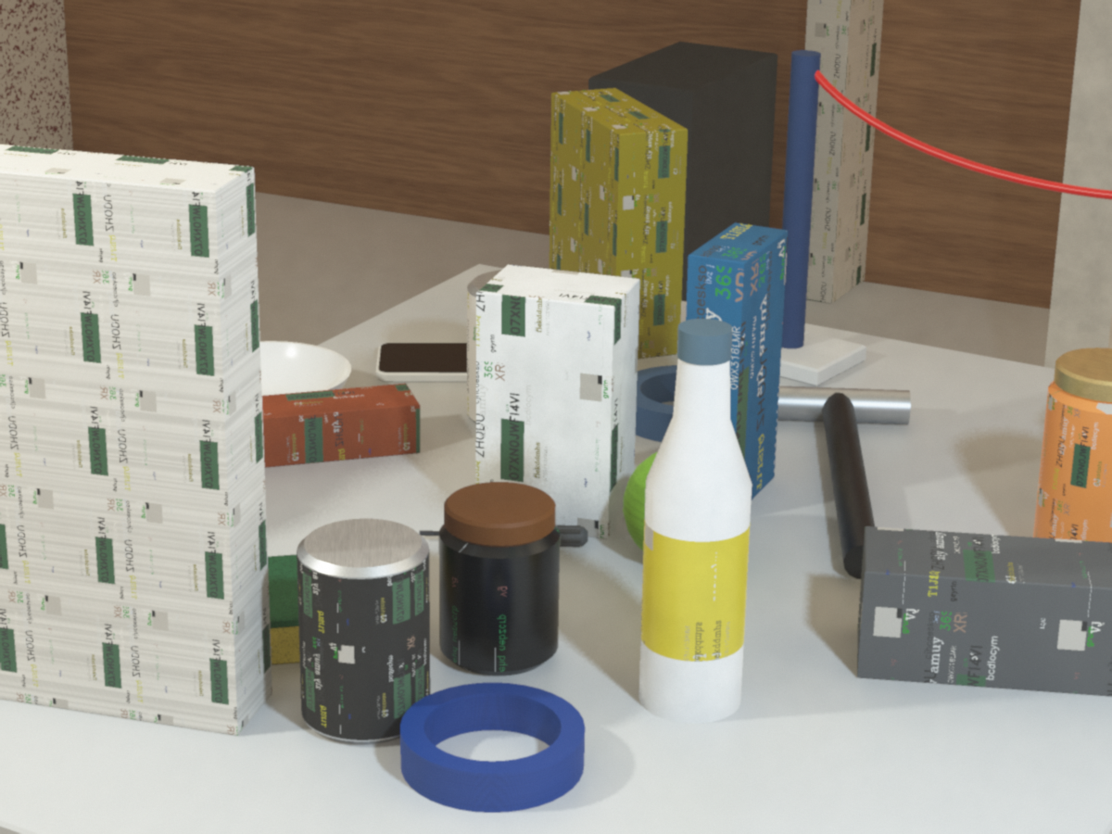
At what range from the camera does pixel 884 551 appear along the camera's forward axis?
134.0 cm

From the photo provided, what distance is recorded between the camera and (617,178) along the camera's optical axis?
179.7 cm

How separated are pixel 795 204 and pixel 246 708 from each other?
0.730 m

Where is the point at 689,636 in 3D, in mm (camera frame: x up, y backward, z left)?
(-124, -1265, -76)

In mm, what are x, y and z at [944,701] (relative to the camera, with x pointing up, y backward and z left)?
(-168, -1314, -229)

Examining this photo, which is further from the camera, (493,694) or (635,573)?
(635,573)

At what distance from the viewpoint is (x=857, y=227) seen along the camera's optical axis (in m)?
4.446

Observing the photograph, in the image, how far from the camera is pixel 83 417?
1216mm

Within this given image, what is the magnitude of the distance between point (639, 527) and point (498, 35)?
3.375 meters

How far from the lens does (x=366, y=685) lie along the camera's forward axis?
48.76 inches

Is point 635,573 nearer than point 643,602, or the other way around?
point 643,602

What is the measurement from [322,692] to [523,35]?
3568 millimetres

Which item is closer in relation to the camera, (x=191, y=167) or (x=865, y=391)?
(x=191, y=167)

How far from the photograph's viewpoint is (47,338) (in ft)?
3.951

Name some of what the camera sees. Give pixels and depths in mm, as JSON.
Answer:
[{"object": "jar", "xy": [499, 578], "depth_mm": 1305}]

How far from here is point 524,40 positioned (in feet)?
15.379

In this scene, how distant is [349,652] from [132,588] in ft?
0.421

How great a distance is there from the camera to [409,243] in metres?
4.744
